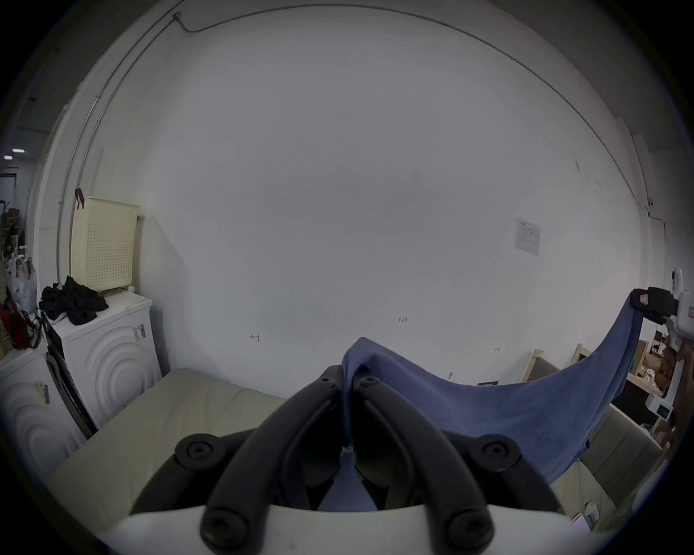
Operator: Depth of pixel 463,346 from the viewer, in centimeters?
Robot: about 86.9 centimetres
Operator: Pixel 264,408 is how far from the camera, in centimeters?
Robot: about 73.0 centimetres
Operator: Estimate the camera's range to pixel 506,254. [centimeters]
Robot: about 81.6 centimetres
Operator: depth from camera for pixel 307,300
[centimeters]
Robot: about 81.3 centimetres
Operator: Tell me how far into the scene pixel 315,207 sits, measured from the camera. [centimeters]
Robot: about 76.6 centimetres
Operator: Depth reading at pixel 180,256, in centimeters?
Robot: about 77.3 centimetres
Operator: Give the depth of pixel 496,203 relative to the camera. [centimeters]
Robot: about 78.2 centimetres
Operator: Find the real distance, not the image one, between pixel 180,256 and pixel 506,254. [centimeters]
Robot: about 158.4 centimetres
